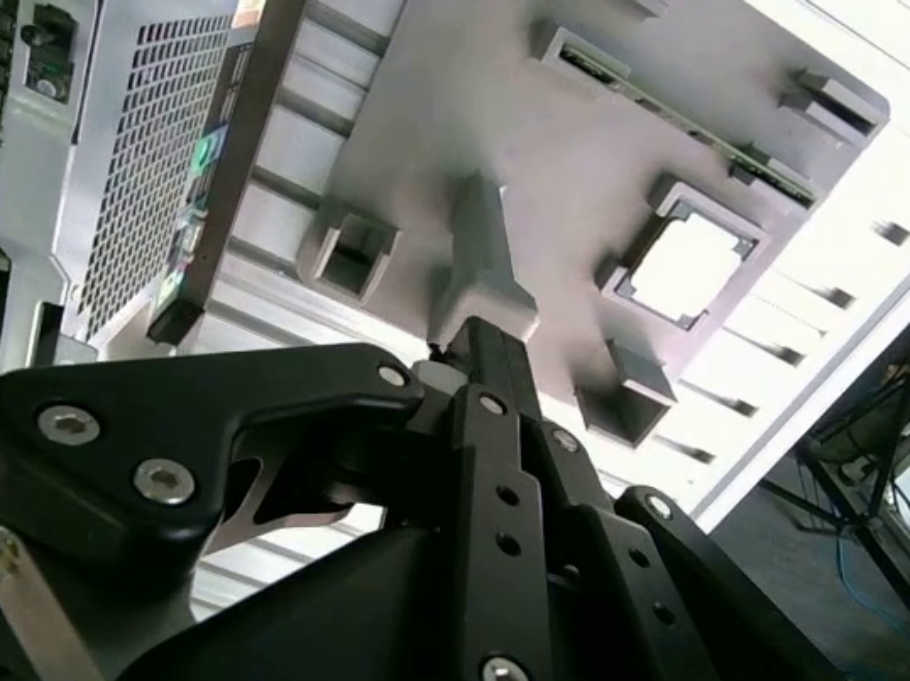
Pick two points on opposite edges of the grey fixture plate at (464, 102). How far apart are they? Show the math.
Actual size: about 21.7 cm
Edge pixels: (375, 77), (776, 255)
Size in the image = sqrt((776 - 375)^2 + (255 - 77)^2) = 439 px
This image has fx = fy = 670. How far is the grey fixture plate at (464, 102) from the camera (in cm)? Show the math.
Depth = focal length * actual size / size in the image = 670 * 21.7 / 439 = 33.1 cm
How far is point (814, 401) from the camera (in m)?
0.395
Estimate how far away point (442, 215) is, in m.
0.337
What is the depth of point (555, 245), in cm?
34.2
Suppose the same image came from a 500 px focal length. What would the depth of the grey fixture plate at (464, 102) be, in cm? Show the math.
Depth = focal length * actual size / size in the image = 500 * 21.7 / 439 = 24.7 cm
